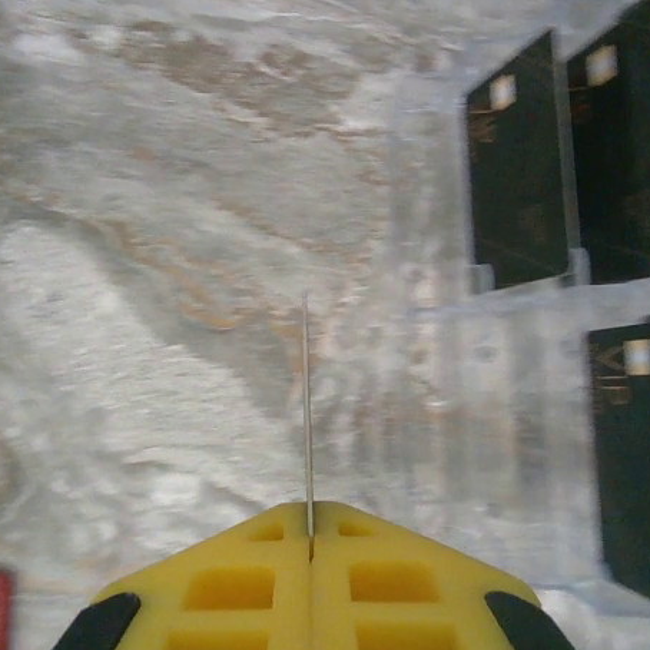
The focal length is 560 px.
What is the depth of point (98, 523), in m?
0.255
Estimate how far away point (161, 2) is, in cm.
28.0
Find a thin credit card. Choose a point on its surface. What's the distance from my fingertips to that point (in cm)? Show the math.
Where the fingertips would meet: at (311, 531), depth ≈ 9.3 cm
Thin credit card: at (514, 110), depth ≈ 20.1 cm
Forward = object depth - fingertip depth = 20.1 - 9.3 = 10.8 cm
Right of the fingertips ≈ 7.5 cm
Down from the fingertips ≈ -11.1 cm
Total distance = √(forward² + right² + down²) = √(10.8² + 7.5² + (-11.1)²) = 17.2 cm
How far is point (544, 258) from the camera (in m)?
0.187
